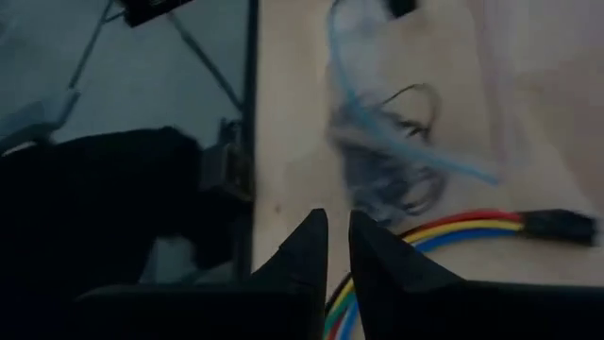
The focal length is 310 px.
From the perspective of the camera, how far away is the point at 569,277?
0.18m

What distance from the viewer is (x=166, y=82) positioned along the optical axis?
1.77m

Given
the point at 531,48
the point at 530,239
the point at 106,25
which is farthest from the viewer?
the point at 106,25

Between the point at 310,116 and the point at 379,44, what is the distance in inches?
4.41

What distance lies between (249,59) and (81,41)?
291.9cm

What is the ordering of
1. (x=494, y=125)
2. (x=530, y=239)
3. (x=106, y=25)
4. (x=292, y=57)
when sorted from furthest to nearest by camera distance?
1. (x=106, y=25)
2. (x=292, y=57)
3. (x=494, y=125)
4. (x=530, y=239)

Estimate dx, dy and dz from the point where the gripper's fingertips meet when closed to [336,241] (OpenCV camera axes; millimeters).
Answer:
(15, 38, 139)

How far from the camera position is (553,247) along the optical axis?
0.637ft

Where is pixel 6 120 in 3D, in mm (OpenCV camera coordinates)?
(-607, -103, 616)

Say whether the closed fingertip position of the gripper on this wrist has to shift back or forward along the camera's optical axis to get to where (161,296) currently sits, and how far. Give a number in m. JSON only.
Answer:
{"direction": "back", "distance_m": 0.075}

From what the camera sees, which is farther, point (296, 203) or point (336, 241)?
point (296, 203)

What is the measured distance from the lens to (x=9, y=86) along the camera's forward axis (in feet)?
8.54

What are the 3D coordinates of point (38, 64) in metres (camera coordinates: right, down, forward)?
(-2.299, -0.919, 2.611)

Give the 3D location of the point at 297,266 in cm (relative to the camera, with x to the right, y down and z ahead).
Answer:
(-0.1, 2.0, 6.5)

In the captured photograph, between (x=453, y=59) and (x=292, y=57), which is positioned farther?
(x=292, y=57)

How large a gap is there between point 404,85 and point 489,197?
0.437 ft

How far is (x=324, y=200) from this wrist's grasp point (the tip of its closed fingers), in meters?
0.16

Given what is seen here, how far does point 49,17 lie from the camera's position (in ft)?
10.14

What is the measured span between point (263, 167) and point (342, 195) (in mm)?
91

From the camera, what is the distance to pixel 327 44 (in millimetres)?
366

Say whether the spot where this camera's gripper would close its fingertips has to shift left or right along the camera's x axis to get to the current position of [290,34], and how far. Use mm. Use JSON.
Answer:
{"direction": "left", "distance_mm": 29}

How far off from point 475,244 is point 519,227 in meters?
0.03

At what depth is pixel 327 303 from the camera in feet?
0.74

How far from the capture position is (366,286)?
0.08 meters

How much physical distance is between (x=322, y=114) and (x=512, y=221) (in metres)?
0.19

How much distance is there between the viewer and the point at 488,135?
24.4 centimetres

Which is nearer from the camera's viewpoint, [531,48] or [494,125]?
[494,125]
